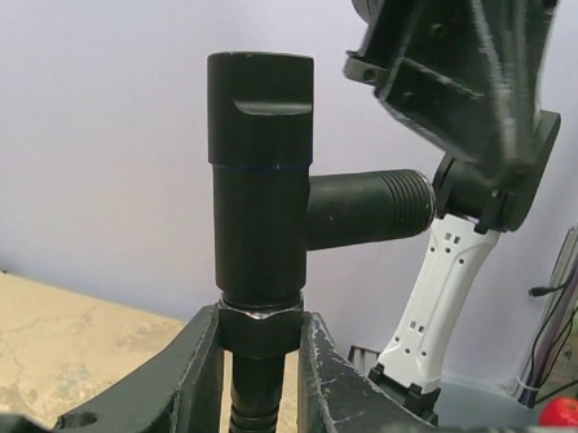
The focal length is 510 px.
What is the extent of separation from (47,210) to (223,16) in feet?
1.60

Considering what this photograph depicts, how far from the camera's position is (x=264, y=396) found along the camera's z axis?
5.26 inches

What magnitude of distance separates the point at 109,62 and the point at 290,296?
833 mm

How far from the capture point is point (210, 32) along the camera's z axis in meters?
0.81

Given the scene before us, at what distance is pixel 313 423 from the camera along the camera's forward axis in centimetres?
7.4

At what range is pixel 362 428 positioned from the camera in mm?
67

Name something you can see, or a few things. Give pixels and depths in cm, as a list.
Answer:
- small black T-shaped fitting (263,182): 12.1 cm

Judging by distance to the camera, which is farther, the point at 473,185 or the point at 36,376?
the point at 36,376

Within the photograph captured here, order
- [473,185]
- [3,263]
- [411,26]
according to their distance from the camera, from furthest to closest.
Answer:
[3,263], [473,185], [411,26]

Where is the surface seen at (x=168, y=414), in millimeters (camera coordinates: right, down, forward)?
(-18, 29, 73)

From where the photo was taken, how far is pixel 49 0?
846 millimetres

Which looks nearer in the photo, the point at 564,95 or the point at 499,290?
the point at 564,95

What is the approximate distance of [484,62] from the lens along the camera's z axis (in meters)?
0.19

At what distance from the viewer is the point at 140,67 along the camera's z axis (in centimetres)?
84.7

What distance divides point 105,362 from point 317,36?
58.5cm

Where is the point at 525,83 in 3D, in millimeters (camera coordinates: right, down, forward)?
(88, -49, 188)

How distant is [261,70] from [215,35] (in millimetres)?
748

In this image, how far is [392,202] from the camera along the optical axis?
0.14 metres
